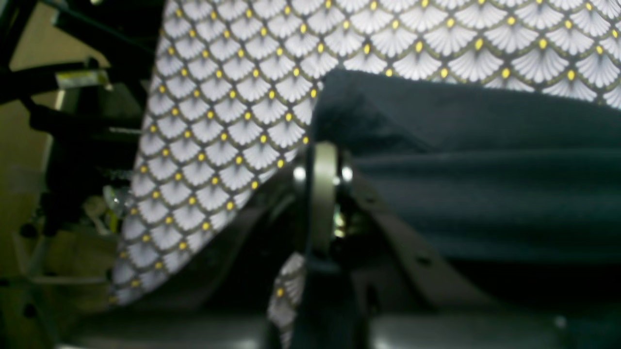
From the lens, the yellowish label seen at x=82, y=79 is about 41.1 cm away.
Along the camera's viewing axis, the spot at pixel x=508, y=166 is 15.7 cm out.
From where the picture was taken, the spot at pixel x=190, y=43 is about 26.2 cm away.
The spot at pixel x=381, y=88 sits 19.0 cm from the camera.
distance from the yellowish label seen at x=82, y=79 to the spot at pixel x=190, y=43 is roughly 28.8 cm
